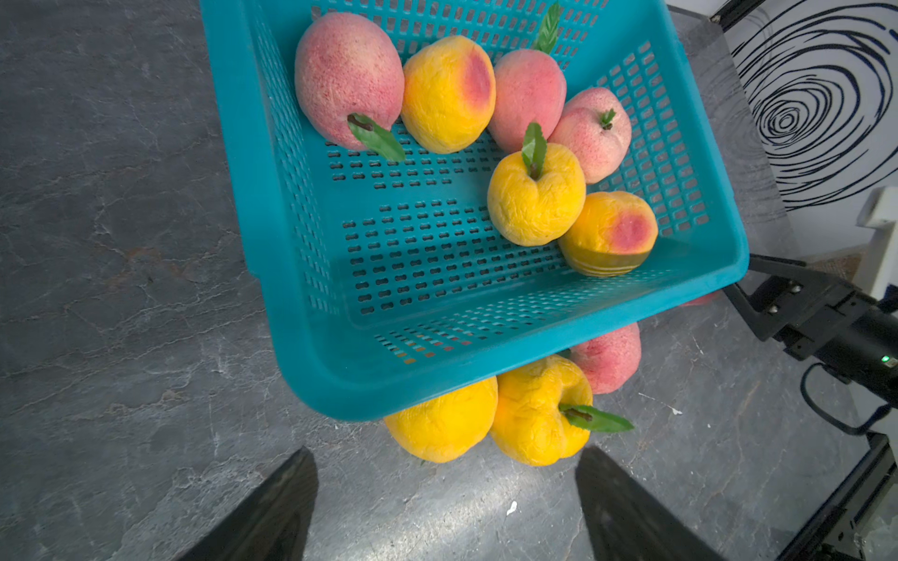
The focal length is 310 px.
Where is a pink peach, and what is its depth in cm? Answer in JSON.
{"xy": [351, 78], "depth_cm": 18.9}
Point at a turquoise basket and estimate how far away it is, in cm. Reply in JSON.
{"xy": [409, 305], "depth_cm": 24.7}
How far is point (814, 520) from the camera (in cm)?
39.7
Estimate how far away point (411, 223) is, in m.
0.259
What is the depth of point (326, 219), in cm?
23.3
